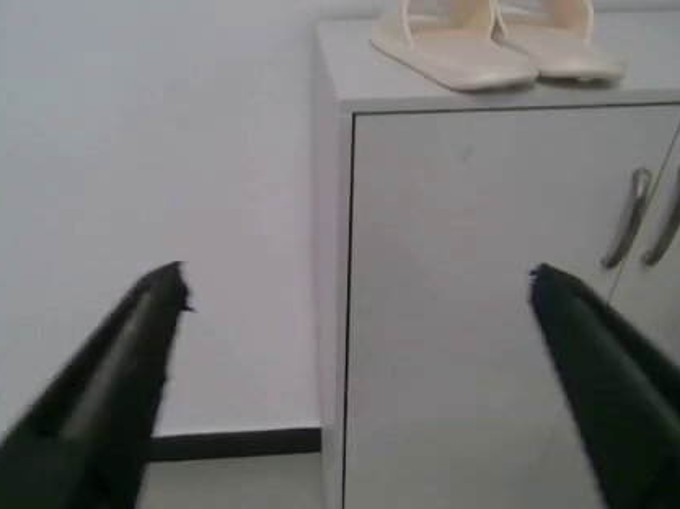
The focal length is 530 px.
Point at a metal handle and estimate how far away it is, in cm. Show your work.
Pixel: (643, 177)
Opposite edges: (611, 268), (647, 170)
Size in pixels = sqrt((647 - 611)^2 + (268 - 170)^2) = 104 px
Physical size: about 7.6 cm
Distance = focal length * physical size / size in pixels = 530 * 7.6 / 104 = 38.7 cm
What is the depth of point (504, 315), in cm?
43.3
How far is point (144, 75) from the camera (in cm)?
52.3
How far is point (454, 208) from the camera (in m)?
0.365
